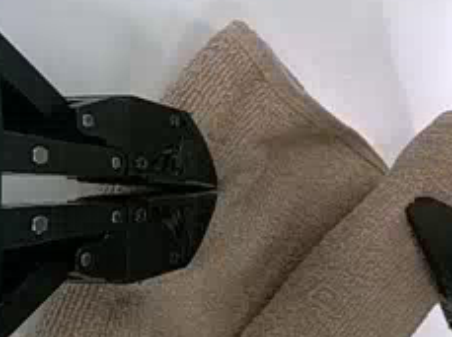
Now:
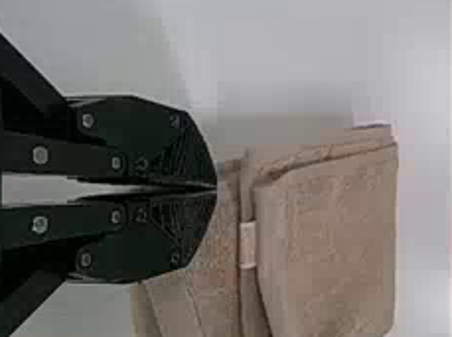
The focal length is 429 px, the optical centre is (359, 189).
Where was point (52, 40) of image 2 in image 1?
out of view
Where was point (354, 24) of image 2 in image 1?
out of view
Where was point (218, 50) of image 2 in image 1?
out of view
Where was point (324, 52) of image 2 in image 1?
out of view
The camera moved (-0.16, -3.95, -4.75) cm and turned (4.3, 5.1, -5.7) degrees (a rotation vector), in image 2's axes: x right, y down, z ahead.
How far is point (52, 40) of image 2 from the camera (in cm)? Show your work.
Same point in image 1: out of view, so can't triangulate
Depth by eye ≈ 17.7 cm
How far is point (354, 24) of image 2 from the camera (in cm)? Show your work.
Same point in image 1: out of view, so can't triangulate
Depth by eye ≈ 32.8 cm
